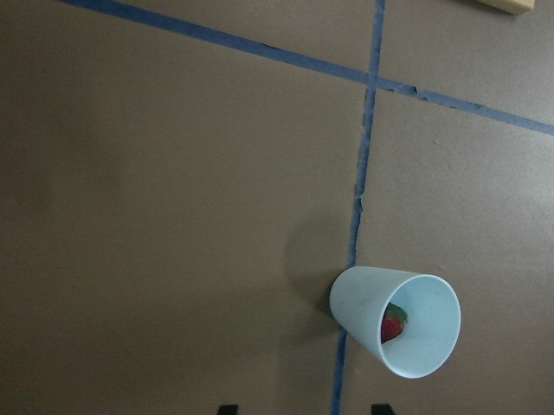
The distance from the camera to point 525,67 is 43.0 cm.
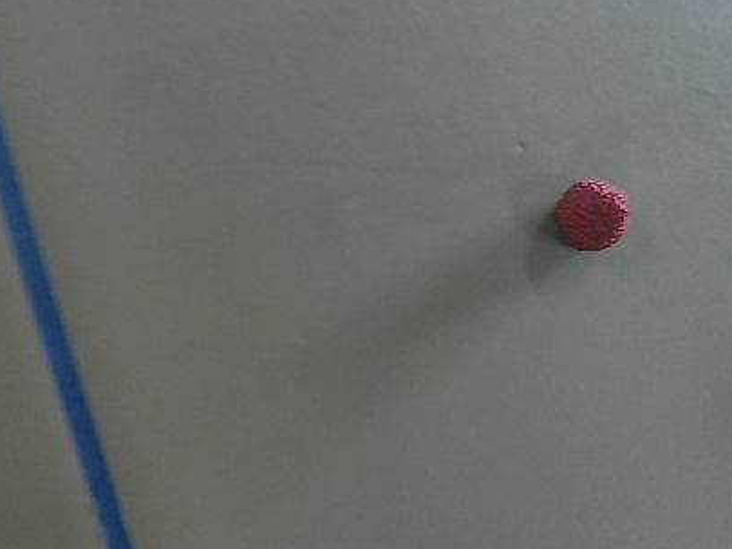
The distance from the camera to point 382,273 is 35.3 cm.
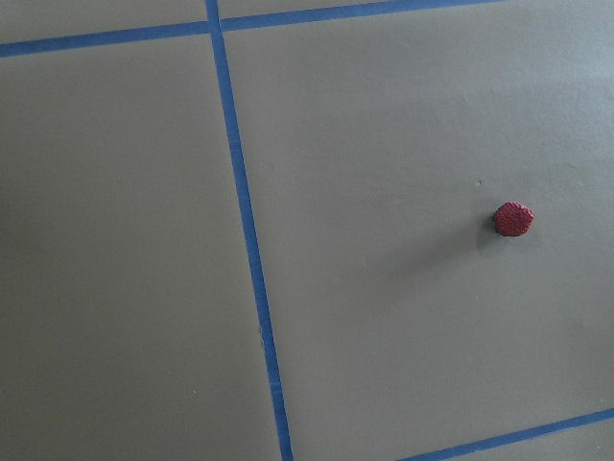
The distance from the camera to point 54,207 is 34.9 cm.
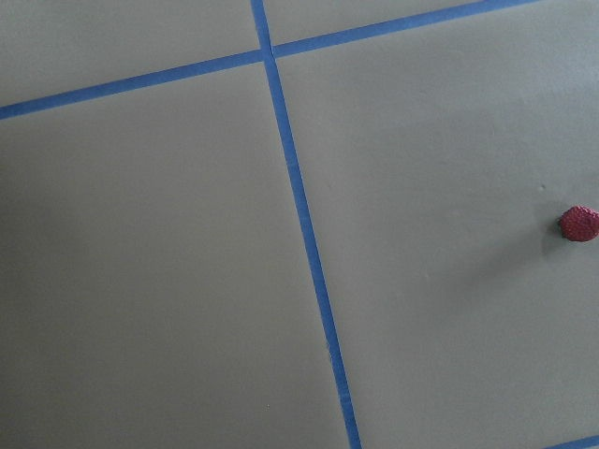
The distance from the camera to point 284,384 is 37.7 cm.
